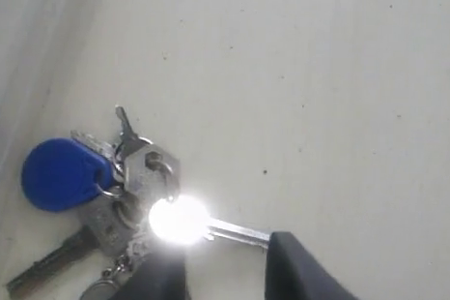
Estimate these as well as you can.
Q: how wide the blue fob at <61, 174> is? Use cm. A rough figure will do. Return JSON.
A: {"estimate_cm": 4}
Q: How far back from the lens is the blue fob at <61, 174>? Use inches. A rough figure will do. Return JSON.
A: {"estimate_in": 8}
